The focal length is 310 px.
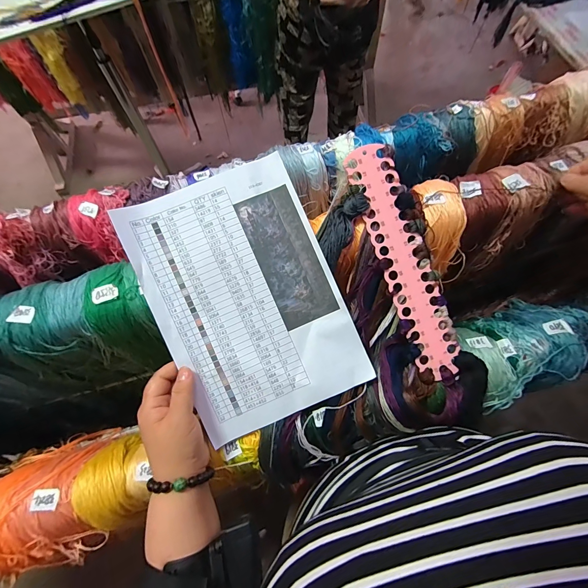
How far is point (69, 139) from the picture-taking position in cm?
197.7

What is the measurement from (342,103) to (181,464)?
1.501 meters

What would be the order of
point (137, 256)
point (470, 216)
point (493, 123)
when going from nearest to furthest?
point (137, 256), point (470, 216), point (493, 123)

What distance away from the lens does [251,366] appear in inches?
14.37

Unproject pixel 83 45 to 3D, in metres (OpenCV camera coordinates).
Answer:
(-0.868, -1.023, 1.267)

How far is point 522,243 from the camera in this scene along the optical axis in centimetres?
46.2

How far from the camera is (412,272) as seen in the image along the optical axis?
375 mm

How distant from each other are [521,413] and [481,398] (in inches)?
47.86

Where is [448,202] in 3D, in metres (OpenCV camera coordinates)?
(0.194, -0.115, 0.387)

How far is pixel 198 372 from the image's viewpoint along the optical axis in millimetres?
361

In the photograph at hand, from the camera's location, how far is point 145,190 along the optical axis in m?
0.478

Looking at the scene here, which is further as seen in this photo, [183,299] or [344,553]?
[183,299]

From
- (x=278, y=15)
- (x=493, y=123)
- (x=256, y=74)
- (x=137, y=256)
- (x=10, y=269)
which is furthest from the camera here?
(x=256, y=74)

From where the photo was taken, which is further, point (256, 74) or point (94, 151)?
point (94, 151)

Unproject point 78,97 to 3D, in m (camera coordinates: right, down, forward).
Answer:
(-0.994, -0.910, 1.423)

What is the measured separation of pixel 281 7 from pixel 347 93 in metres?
0.398

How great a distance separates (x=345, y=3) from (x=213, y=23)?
0.580m

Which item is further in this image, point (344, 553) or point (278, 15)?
point (278, 15)

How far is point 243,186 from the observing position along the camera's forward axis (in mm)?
371

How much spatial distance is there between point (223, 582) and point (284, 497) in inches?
6.92

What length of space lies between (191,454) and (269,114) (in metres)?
1.868

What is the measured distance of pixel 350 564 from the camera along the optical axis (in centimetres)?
19.0

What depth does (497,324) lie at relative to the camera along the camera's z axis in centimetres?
44.4
